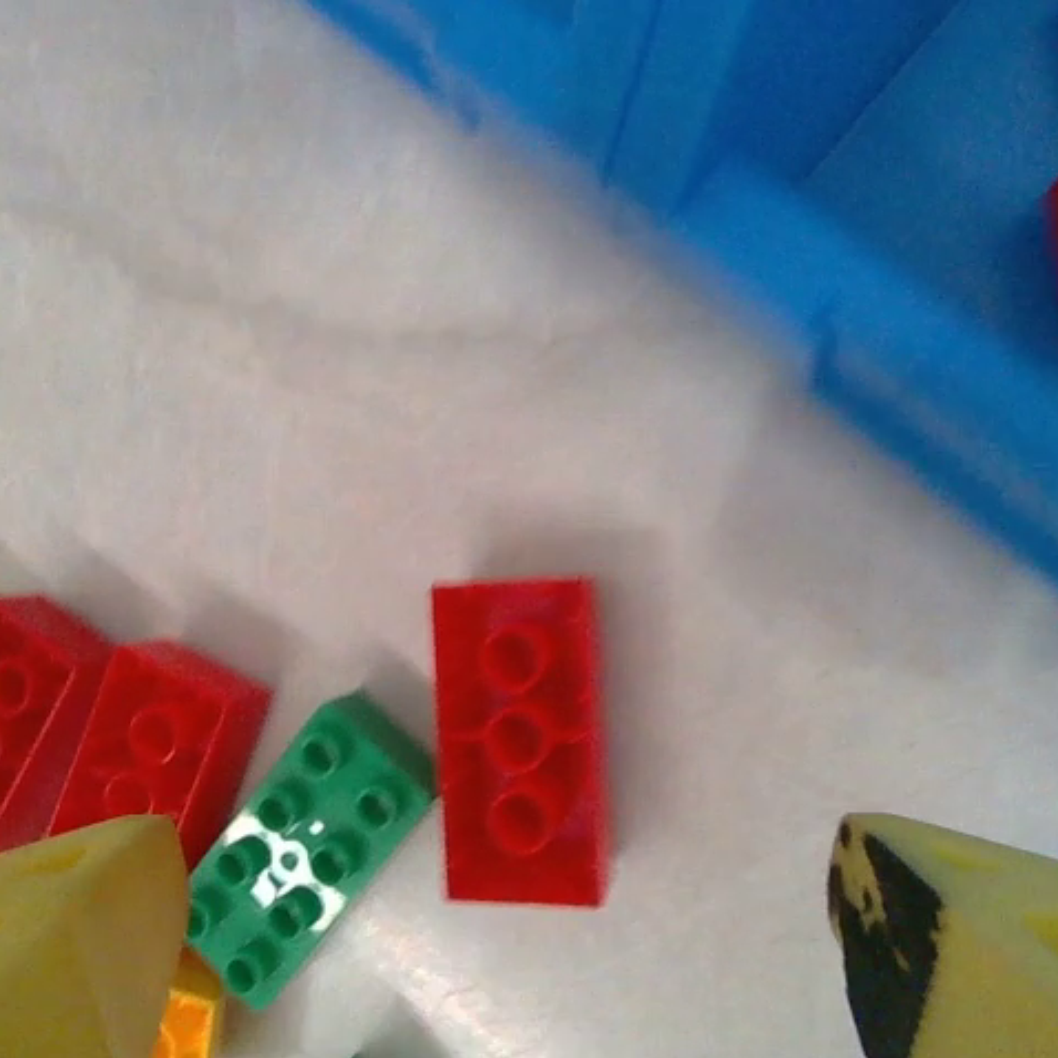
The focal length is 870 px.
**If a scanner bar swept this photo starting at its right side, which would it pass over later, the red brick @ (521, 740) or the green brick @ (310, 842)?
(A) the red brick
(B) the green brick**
B

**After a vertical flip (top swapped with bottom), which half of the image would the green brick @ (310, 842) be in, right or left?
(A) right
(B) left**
B

